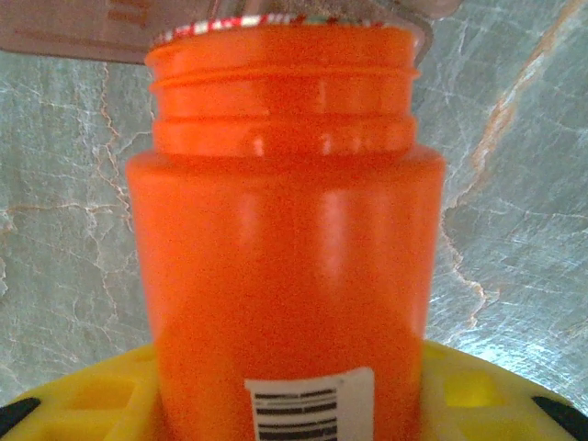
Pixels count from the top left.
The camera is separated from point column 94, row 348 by 18.6 centimeters.
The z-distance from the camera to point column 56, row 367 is 20.1 centimeters.
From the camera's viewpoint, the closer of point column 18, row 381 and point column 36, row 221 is point column 36, row 221.
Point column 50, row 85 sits 10.7 centimeters from the camera.
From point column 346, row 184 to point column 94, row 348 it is 19.0 centimeters.
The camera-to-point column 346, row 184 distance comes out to 4.8 centimeters.
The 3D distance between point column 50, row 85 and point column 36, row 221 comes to 5.9 centimeters.
